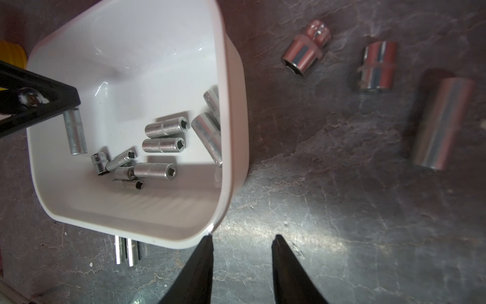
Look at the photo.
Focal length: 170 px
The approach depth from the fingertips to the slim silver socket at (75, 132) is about 88 millimetres.
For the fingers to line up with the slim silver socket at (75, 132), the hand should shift 158 millimetres to the left.
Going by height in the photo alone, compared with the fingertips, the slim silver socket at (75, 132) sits higher.
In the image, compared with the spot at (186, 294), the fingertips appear higher.
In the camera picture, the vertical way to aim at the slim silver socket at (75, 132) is up.
